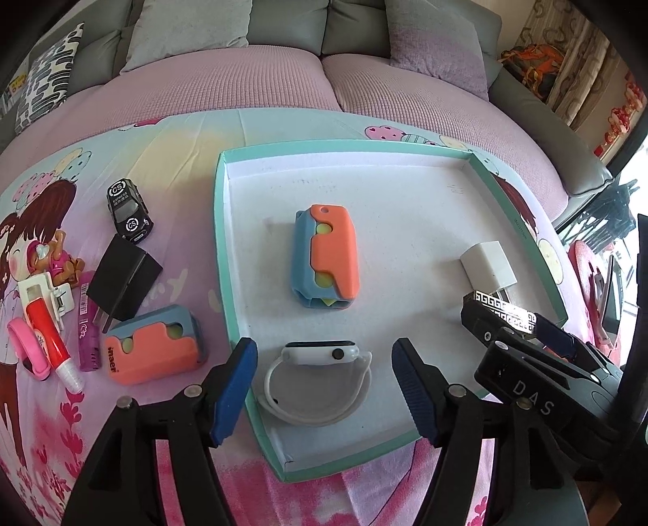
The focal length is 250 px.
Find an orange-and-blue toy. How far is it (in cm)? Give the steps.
Position in the image: (328, 259)
Edge pixels: (292, 255), (357, 256)
Size in the image = √((357 − 292)² + (256 − 255)²) = 65 px
Actual size ≈ 4.1 cm
Distance from the camera = focal length × actual size ÷ size in the image = 250 × 4.1 ÷ 65 = 15.8 cm
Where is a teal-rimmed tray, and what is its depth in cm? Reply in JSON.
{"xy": [220, 242], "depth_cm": 14.0}
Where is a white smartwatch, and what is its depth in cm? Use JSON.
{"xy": [319, 352], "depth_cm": 11.5}
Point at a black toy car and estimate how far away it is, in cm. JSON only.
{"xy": [127, 211], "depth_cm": 14.8}
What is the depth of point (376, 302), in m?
0.167
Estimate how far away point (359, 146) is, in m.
0.209
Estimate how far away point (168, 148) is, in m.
0.206
